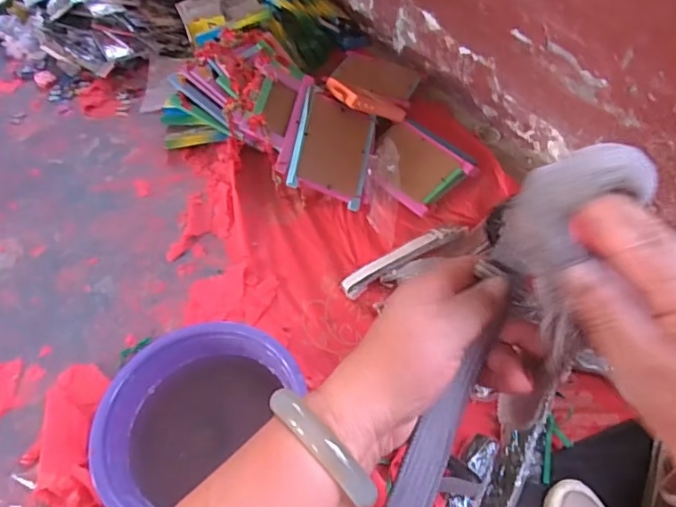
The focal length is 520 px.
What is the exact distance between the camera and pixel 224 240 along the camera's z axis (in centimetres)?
104.5

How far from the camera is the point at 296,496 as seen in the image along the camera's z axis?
0.246 meters

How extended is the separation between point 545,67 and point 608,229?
2.814ft

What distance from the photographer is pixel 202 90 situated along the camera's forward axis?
1.145 metres

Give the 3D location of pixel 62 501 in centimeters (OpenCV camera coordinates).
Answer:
(-39.3, 35.5, 77.3)

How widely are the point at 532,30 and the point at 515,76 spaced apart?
11.6 centimetres

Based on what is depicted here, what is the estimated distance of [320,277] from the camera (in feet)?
3.201

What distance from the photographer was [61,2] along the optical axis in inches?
52.18

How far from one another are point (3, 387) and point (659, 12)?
1.197 meters

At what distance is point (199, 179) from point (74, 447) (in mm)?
580

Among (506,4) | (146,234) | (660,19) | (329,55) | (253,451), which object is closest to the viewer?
(253,451)

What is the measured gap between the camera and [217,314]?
3.123 ft

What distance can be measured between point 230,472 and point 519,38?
3.210ft

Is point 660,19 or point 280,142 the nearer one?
point 660,19

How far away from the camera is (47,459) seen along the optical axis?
2.606 feet

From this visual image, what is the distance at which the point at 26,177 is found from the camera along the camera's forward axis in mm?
1194

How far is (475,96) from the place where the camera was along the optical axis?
1.193 m

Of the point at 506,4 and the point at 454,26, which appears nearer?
the point at 506,4

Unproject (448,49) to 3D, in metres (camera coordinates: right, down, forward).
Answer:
(0.252, -0.465, 1.180)

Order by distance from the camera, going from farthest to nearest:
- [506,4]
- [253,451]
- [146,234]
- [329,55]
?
[329,55], [146,234], [506,4], [253,451]

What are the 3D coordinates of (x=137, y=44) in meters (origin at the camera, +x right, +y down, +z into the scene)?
(-0.507, -0.531, 1.361)

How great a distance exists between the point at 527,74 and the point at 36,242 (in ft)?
3.418

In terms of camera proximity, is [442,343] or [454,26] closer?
[442,343]
